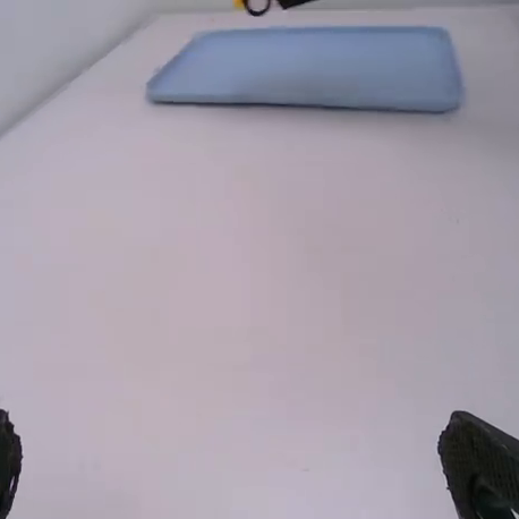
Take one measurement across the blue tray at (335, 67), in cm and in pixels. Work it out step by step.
Real size ~ 38.5 cm
Edges: (161, 69), (458, 69)
Size in pixels = 458 - 161 = 297 px
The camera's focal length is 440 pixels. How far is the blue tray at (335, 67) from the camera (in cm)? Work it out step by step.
Depth = focal length * real size / size in pixels = 440 * 38.5 / 297 = 57.0 cm
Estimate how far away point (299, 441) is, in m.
0.227
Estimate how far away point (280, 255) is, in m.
0.330
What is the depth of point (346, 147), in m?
0.436
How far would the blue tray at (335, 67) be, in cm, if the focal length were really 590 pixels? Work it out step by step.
Depth = focal length * real size / size in pixels = 590 * 38.5 / 297 = 76.5 cm
